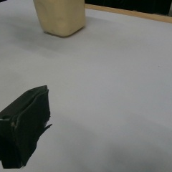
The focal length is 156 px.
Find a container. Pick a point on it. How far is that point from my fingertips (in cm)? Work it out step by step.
Where the fingertips would meet: pixel (110, 94), depth ≈ 11.2 cm
Container: pixel (62, 15), depth ≈ 29.4 cm
Ahead = object depth − fingertip depth = 29.4 − 11.2 = 18.2 cm
Right of the fingertips ≈ -7.7 cm
Down from the fingertips ≈ -13.9 cm
Distance = √(ahead² + right² + down²) = √(18.2² + (-7.7)² + (-13.9)²) = 24.2 cm
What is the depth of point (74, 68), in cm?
25.2
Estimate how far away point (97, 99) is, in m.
0.203
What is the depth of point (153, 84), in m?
0.219
